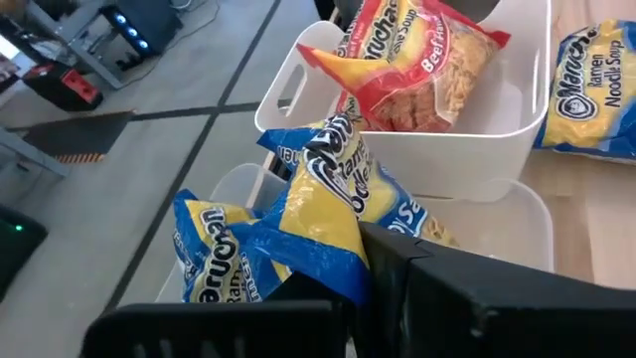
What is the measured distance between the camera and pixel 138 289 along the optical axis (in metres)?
1.333

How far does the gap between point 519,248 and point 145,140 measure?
215.2 centimetres

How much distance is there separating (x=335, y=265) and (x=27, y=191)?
2.949 metres

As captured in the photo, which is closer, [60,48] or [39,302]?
[39,302]

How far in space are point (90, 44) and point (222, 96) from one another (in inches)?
50.87

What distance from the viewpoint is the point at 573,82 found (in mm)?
223

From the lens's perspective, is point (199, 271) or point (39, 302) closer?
point (199, 271)

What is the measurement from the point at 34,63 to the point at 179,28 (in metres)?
1.317

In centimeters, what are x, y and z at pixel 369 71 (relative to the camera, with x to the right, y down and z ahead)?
(3.1, -7.2, 21.0)

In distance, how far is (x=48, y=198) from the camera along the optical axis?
205.3cm

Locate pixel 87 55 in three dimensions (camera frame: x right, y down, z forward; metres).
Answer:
(-1.681, -0.915, 2.294)

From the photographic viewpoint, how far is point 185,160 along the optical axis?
66.36 inches

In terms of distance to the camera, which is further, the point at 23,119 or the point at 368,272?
the point at 23,119

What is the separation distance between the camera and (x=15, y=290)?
5.441 feet

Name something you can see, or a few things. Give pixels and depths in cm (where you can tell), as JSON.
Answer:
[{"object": "clear bin", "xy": [517, 229]}, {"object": "blue packet", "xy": [323, 200], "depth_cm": 9.0}]

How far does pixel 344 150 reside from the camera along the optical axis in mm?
113

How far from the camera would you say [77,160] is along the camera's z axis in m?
2.186

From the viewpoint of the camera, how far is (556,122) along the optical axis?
21.4 centimetres
